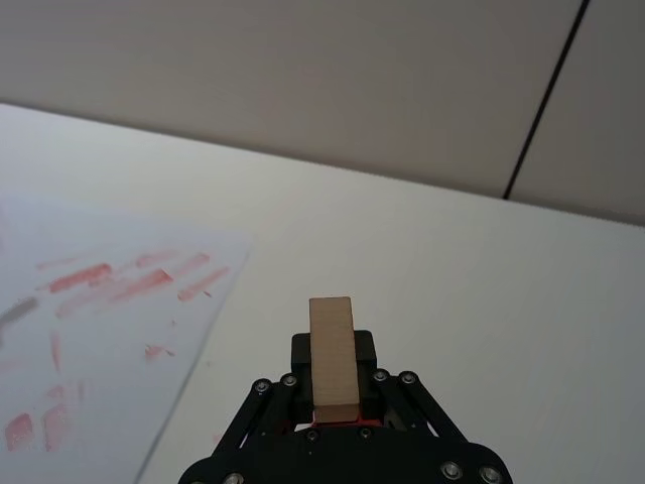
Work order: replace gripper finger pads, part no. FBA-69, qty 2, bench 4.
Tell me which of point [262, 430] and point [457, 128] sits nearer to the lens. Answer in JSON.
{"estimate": "point [262, 430]"}

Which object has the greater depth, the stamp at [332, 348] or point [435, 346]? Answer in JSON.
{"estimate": "point [435, 346]"}

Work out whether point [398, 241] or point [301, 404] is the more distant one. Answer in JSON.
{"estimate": "point [398, 241]"}

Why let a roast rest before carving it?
Resting lets the juices redistribute so less runs out when you cut it.

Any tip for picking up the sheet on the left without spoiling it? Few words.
Lift by a clean edge, avoid smearing

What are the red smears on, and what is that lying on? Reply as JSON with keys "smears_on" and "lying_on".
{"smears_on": "white paper sheet", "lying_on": "white table"}

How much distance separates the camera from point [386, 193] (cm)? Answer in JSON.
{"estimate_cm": 34.3}

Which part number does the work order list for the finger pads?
The work order lists part number FBA-69.

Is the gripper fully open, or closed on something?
Closed on something

